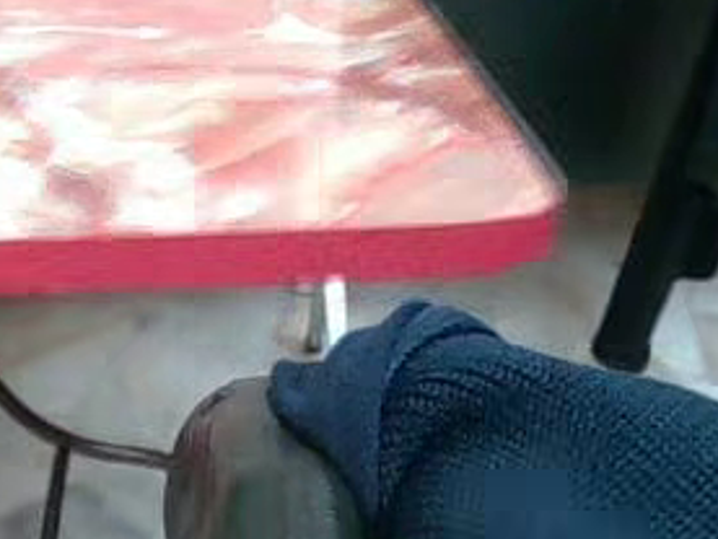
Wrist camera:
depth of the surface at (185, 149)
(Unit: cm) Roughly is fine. Depth: 35 cm.
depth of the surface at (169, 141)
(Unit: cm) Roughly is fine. Depth: 36 cm.
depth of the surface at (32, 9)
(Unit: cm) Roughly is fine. Depth: 50 cm.
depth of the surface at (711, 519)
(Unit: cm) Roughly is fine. Depth: 6 cm.
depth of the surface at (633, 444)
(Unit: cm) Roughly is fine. Depth: 7 cm.
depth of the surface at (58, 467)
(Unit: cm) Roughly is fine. Depth: 109 cm.
